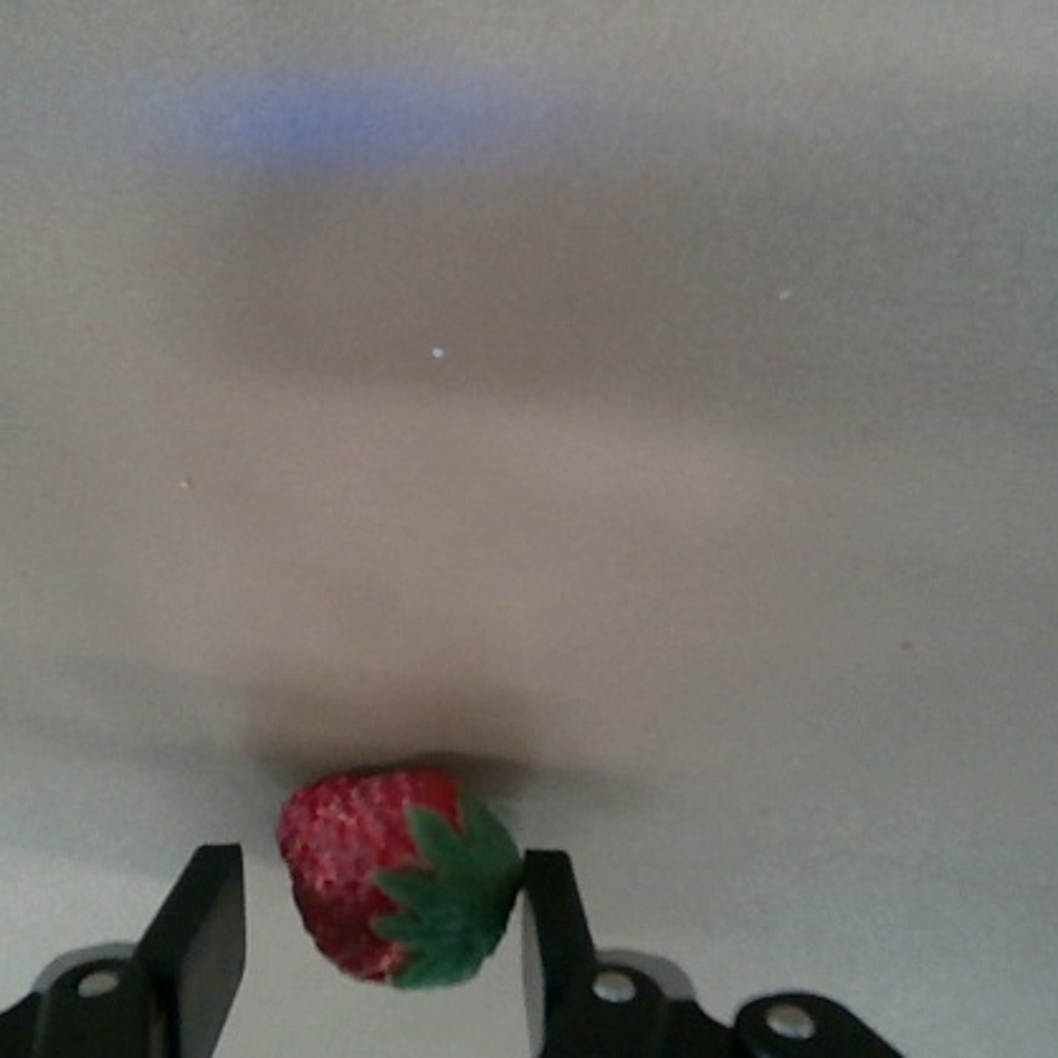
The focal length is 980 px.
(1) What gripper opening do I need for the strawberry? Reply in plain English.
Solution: 1.3 in or so.
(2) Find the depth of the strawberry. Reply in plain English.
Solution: Close to 5.4 in.
